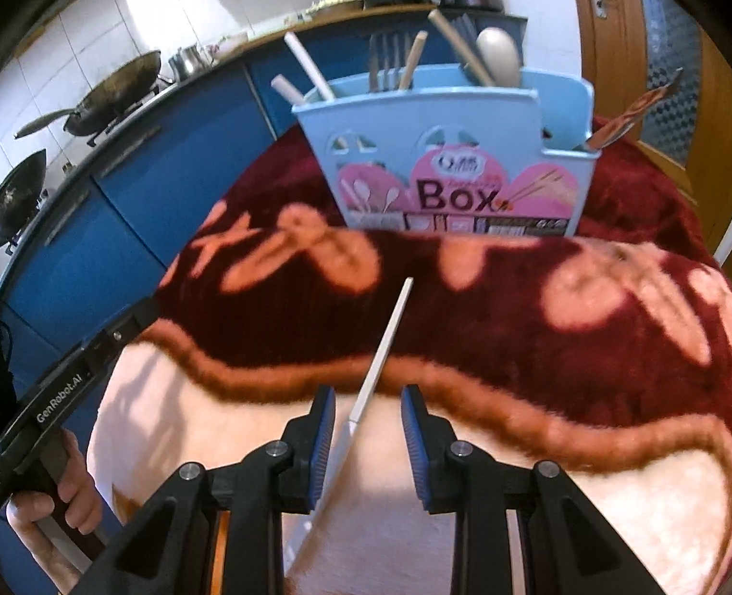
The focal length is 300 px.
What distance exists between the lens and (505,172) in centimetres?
14.9

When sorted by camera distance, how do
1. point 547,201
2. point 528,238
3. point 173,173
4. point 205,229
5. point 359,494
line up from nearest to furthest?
point 359,494
point 547,201
point 528,238
point 205,229
point 173,173

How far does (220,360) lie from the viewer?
18.2 cm

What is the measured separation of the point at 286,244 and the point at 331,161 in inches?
3.20

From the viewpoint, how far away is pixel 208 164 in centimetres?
51.9

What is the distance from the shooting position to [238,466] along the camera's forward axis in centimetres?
6.5

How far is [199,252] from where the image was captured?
0.273 meters

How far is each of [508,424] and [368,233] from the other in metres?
0.161

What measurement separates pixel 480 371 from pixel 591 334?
0.231ft

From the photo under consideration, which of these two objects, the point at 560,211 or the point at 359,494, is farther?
the point at 560,211

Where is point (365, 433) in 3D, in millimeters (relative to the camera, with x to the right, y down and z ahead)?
(0, 65, 130)

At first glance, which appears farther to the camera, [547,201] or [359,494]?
[547,201]

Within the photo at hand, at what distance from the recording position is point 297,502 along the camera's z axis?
0.197 ft

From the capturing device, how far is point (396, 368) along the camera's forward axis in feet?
0.483

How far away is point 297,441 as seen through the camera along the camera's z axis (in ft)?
0.262

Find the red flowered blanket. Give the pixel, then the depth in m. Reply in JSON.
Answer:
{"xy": [534, 302], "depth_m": 0.149}

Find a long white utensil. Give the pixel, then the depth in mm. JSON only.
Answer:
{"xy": [385, 350], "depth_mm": 149}

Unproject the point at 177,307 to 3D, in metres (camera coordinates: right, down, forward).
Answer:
(-0.174, 0.006, 0.232)

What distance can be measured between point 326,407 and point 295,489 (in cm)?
3.9

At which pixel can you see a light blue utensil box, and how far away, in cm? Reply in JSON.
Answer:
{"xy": [462, 144], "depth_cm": 14.2}
